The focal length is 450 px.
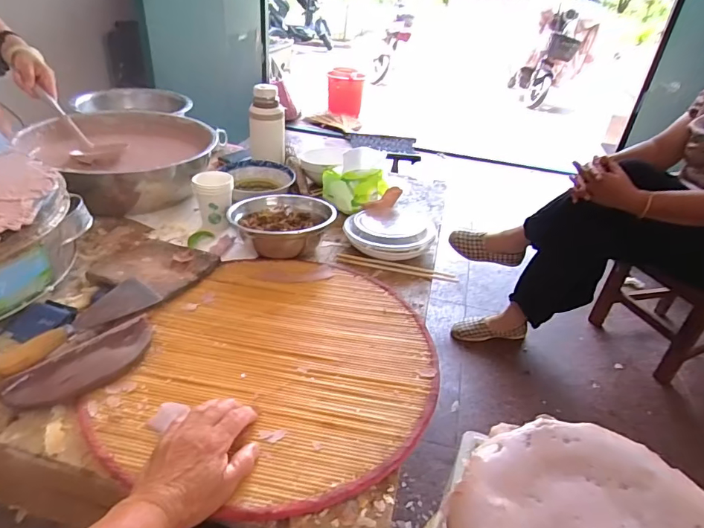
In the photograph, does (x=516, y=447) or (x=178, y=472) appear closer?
(x=178, y=472)

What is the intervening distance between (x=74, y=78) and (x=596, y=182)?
7.409 ft

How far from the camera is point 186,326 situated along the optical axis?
2.075ft

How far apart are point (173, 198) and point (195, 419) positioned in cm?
56.6

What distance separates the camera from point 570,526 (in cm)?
47.0

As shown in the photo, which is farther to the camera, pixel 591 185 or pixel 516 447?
pixel 591 185

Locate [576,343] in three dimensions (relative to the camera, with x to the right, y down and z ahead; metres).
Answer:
(0.657, 0.234, 1.331)

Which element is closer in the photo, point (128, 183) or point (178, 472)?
point (178, 472)

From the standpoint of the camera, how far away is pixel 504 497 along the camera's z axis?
489mm

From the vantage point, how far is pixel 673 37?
73.89 inches

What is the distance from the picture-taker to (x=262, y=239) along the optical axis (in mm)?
770

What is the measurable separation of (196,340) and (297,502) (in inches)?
10.47

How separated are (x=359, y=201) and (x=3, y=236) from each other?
58.9 cm

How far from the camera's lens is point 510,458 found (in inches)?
20.64

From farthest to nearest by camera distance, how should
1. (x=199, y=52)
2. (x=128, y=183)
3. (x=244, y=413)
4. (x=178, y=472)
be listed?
(x=199, y=52)
(x=128, y=183)
(x=244, y=413)
(x=178, y=472)

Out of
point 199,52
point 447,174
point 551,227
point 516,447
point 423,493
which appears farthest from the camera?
point 447,174

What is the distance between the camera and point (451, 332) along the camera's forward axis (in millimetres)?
1358

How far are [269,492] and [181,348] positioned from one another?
0.777 feet

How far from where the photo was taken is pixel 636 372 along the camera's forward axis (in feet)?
4.15

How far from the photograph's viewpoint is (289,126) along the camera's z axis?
8.828 feet

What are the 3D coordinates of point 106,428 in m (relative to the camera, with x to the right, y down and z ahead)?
(-0.262, 0.176, 0.485)

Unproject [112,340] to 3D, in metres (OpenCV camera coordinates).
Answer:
(-0.307, 0.098, 0.583)

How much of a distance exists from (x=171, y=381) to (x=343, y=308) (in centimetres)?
25.7
